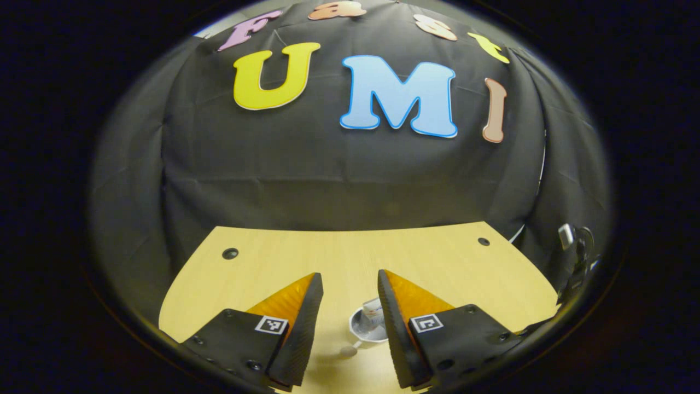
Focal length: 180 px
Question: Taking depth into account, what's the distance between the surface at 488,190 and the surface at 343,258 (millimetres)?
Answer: Approximately 687 millimetres.

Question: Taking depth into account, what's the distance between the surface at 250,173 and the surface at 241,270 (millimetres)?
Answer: Approximately 392 millimetres.

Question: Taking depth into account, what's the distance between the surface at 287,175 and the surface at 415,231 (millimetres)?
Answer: Approximately 532 millimetres.

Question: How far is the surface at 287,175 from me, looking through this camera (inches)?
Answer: The camera is 23.1 inches from the surface at 287,175.

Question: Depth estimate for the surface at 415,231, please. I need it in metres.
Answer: 0.630 metres from the camera.

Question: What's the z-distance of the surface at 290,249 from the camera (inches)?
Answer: Roughly 20.2 inches.

